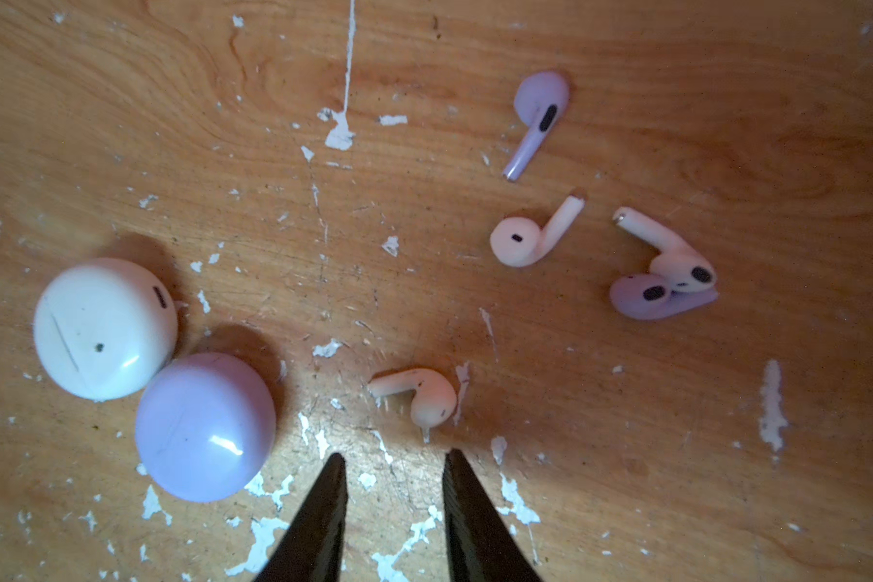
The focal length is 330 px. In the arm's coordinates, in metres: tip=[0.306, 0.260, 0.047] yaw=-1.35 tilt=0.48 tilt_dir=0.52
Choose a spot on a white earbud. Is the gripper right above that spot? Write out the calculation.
White earbud: at (522, 243)
Where the gripper would land: (404, 422)
Error right in the picture ≈ 0.040 m
Error up in the picture ≈ 0.062 m
Picture right, in the arm's axes = (cos(yaw), sin(yaw)) = (cos(-1.35), sin(-1.35)) = (0.219, -0.976)
Picture up, in the arm's axes = (-sin(yaw), cos(yaw)) = (0.976, 0.219)
Move = error right · picture right + error up · picture up = 0.040 · (0.219, -0.976) + 0.062 · (0.976, 0.219) = (0.069, -0.025) m
New position = tip + move = (0.306, 0.260) + (0.069, -0.025) = (0.375, 0.235) m
Length of the move = √(0.069² + (-0.025)²) = 0.073 m
Lined up (within 0.02 m)? 0.073 ≥ 0.02, so no
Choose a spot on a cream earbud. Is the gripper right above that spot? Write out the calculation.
Cream earbud: at (680, 265)
Where the gripper would land: (404, 422)
Error right in the picture ≈ 0.085 m
Error up in the picture ≈ 0.055 m
Picture right, in the arm's axes = (cos(yaw), sin(yaw)) = (cos(-1.35), sin(-1.35)) = (0.219, -0.976)
Picture up, in the arm's axes = (-sin(yaw), cos(yaw)) = (0.976, 0.219)
Move = error right · picture right + error up · picture up = 0.085 · (0.219, -0.976) + 0.055 · (0.976, 0.219) = (0.072, -0.071) m
New position = tip + move = (0.306, 0.260) + (0.072, -0.071) = (0.378, 0.189) m
Length of the move = √(0.072² + (-0.071)²) = 0.101 m
Lined up (within 0.02 m)? 0.101 ≥ 0.02, so no
